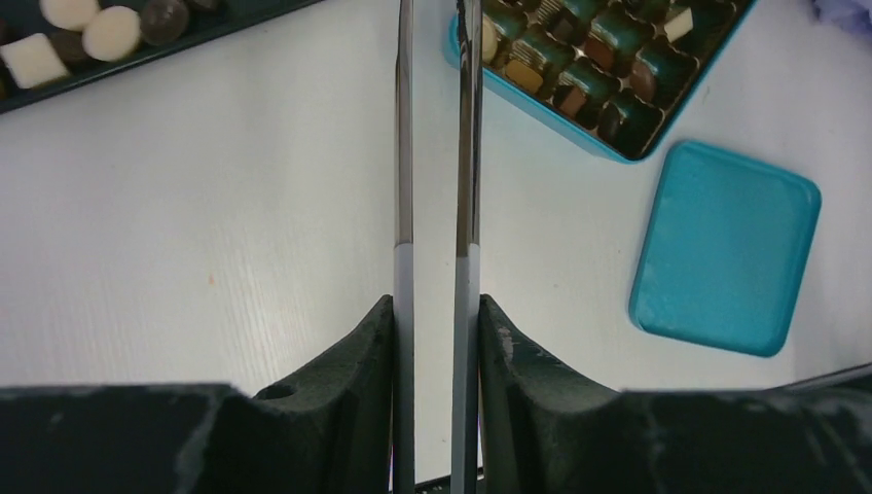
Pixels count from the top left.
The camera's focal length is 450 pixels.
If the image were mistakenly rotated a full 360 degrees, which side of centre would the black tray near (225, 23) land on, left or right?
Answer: left
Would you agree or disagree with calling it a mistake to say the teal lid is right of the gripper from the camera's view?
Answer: disagree
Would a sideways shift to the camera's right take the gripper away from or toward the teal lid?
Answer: toward
